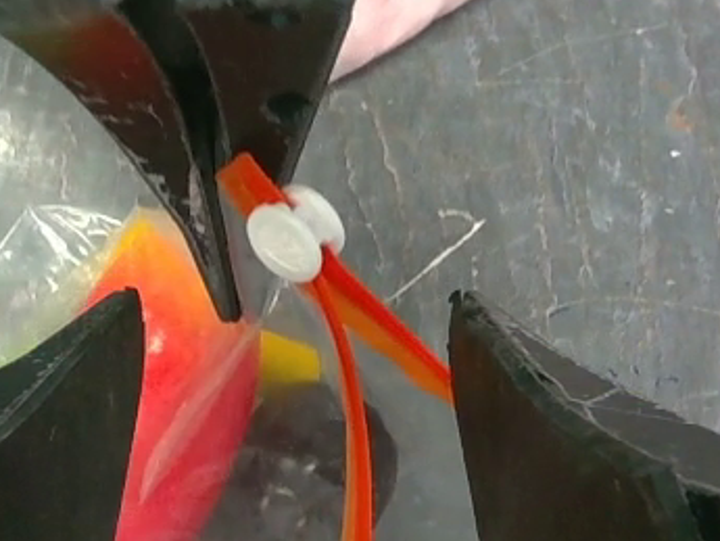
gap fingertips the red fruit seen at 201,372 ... 87 mm
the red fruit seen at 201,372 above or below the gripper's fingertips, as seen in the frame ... below
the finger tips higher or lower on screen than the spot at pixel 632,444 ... higher
